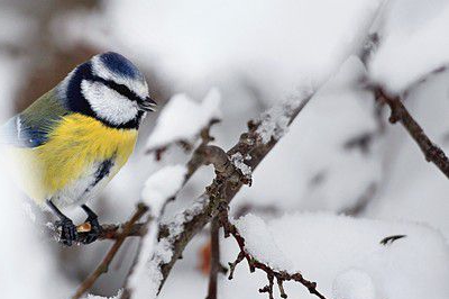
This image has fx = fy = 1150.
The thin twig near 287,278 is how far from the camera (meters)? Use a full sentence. The thin twig near 287,278 has a depth from the camera of 0.393 m.
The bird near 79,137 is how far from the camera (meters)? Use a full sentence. The bird near 79,137 has a depth from the camera of 0.470 m.
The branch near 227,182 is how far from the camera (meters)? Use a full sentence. The branch near 227,182 has a depth from the camera of 0.395 m.
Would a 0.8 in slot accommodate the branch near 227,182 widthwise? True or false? true
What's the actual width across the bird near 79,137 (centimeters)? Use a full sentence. The bird near 79,137 measures 4.6 cm across.
